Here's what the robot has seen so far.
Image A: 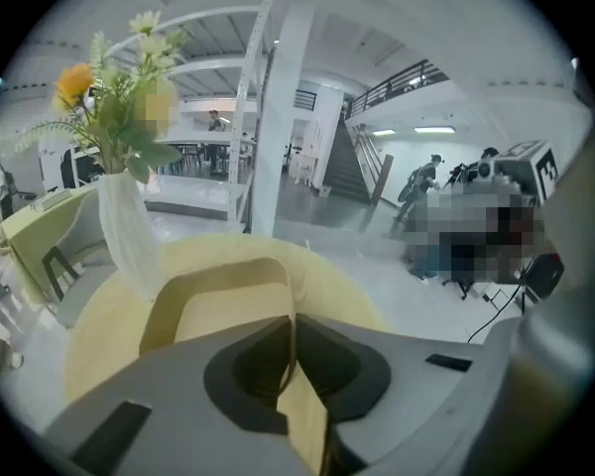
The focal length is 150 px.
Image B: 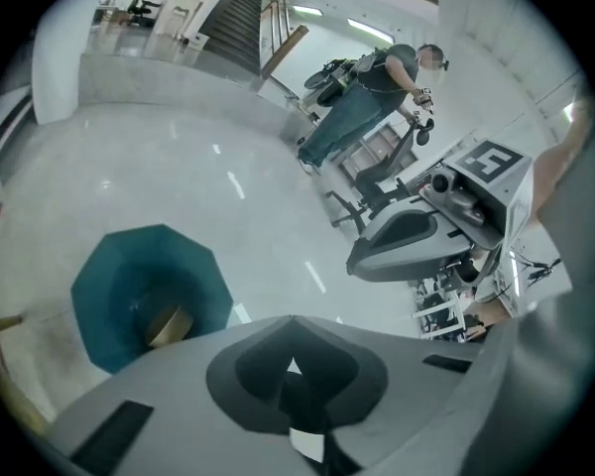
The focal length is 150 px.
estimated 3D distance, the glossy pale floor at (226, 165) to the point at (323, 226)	3 feet
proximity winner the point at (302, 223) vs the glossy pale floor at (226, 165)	the glossy pale floor at (226, 165)
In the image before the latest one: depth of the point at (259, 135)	3 feet
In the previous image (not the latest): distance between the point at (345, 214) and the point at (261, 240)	7 feet
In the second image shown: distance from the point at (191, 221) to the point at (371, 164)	10 feet
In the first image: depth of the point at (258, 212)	5 feet
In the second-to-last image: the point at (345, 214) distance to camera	7 feet
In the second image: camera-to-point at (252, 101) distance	3 feet
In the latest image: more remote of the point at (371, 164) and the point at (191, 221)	the point at (371, 164)
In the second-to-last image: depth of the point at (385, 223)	8 feet
